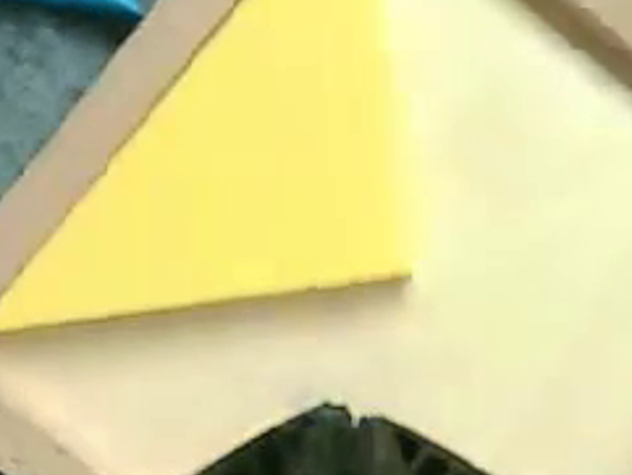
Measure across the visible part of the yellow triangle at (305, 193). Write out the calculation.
Actual span ≈ 4.6 cm
Edges: (174, 88), (407, 275)
Span in the image = √((407 - 174)² + (275 - 88)²) = 299 px
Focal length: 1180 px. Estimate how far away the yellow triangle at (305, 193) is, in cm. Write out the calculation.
Distance = focal length × actual span / span in the image = 1180 × 4.6 / 299 = 18.2 cm
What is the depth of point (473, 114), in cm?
19.0
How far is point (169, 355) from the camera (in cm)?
18.8
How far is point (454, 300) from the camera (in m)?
0.19
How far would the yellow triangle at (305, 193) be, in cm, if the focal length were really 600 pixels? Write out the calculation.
Distance = focal length × actual span / span in the image = 600 × 4.6 / 299 = 9.2 cm
